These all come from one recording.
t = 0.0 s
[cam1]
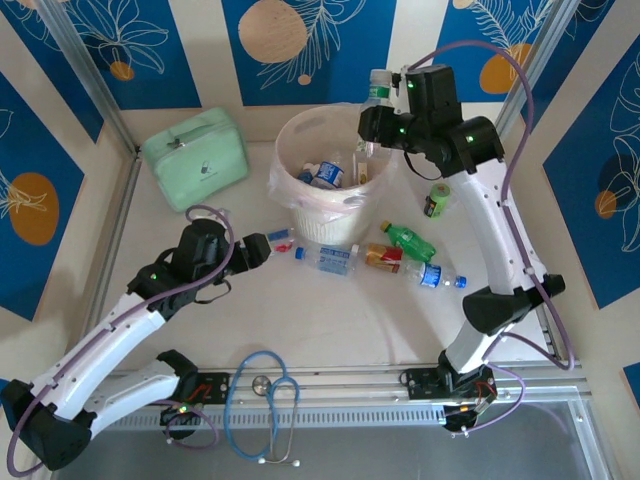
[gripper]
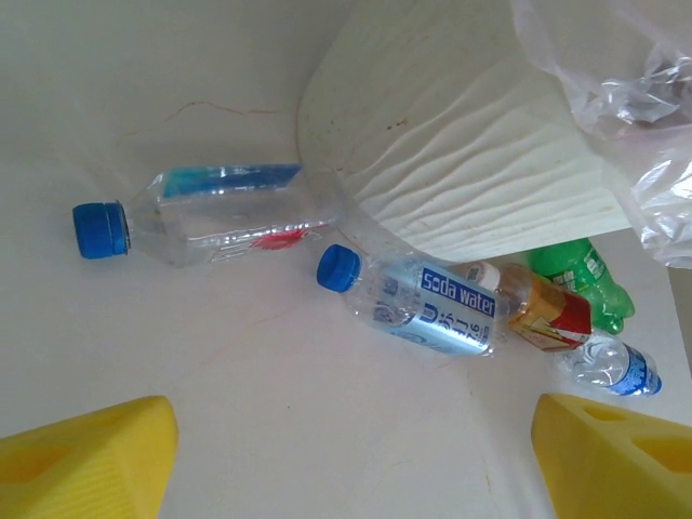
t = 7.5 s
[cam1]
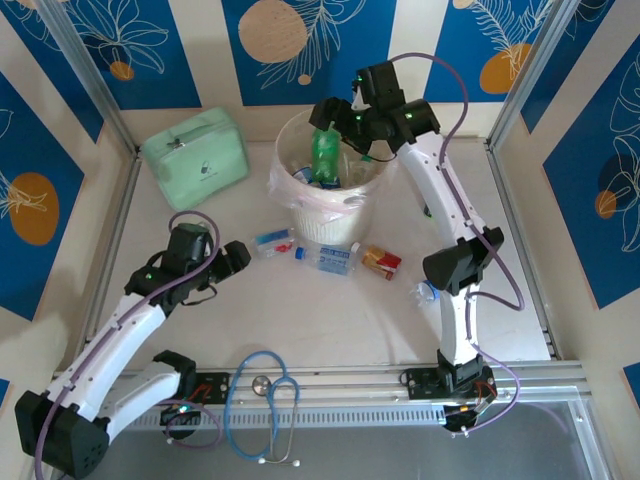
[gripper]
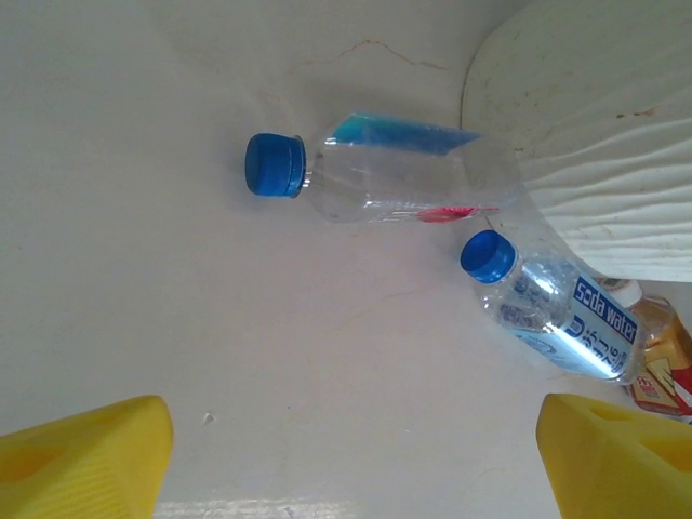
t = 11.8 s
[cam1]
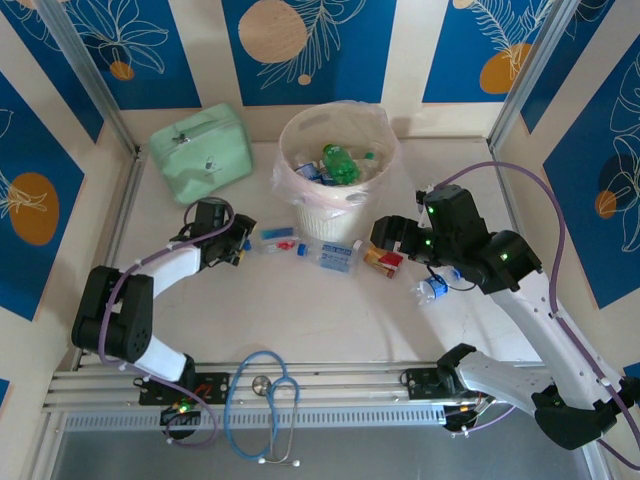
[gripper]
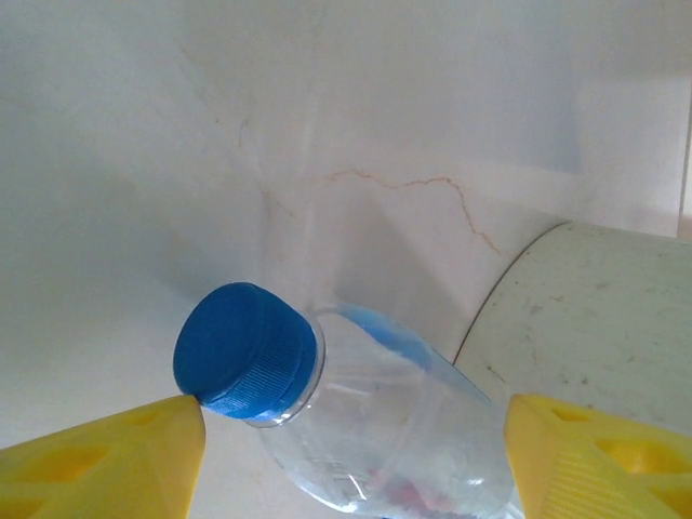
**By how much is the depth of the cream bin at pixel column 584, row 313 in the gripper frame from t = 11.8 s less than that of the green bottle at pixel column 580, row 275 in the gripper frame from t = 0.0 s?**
227 millimeters.

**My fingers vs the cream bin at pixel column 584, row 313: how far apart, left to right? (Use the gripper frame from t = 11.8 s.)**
108 millimeters right.

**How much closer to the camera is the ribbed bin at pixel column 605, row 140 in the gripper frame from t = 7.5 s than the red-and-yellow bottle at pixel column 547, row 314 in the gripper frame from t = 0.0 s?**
158 millimeters.

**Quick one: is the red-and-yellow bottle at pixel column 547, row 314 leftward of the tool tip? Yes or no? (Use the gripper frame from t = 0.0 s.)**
No.

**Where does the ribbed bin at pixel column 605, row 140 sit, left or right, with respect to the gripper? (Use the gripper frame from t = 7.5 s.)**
Right.

